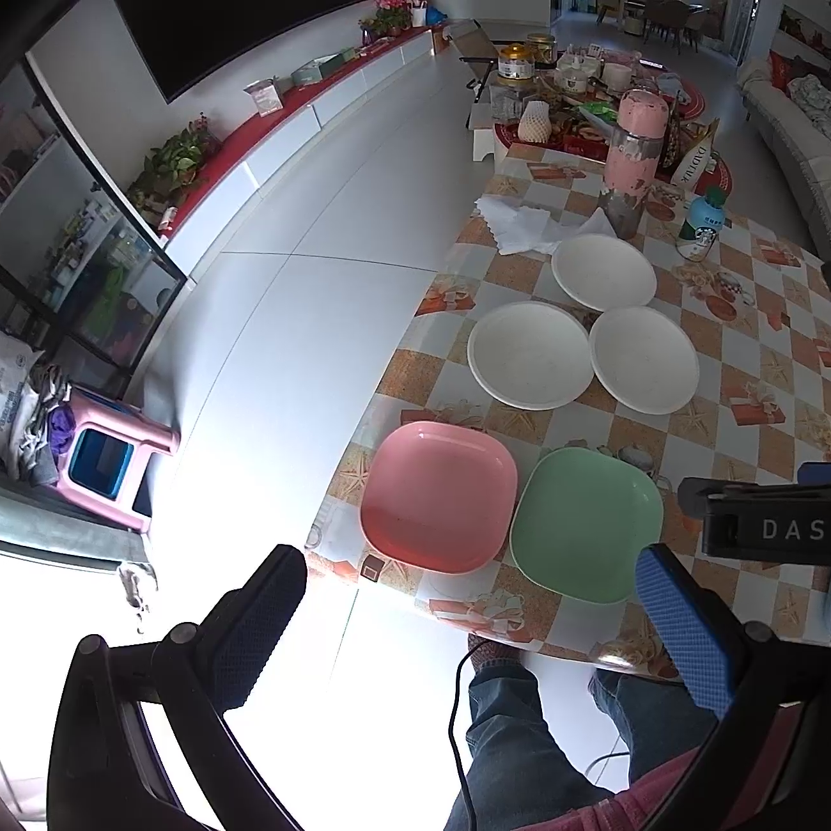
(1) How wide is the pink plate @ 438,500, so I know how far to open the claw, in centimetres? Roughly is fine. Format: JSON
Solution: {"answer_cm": 14}
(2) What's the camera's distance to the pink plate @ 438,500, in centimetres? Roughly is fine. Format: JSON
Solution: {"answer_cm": 38}
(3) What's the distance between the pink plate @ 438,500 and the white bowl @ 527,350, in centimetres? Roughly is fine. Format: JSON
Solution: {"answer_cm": 20}
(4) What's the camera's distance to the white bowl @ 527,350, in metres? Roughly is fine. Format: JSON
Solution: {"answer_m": 0.44}
